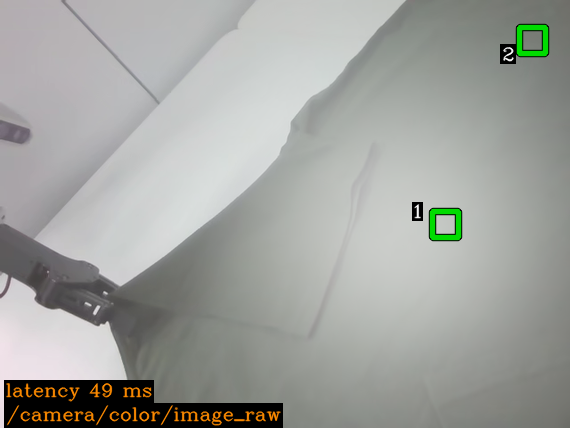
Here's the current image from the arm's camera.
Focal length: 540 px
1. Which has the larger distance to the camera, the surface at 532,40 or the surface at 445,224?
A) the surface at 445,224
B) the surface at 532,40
B) the surface at 532,40
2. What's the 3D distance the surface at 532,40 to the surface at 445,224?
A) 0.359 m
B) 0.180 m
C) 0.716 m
B) 0.180 m
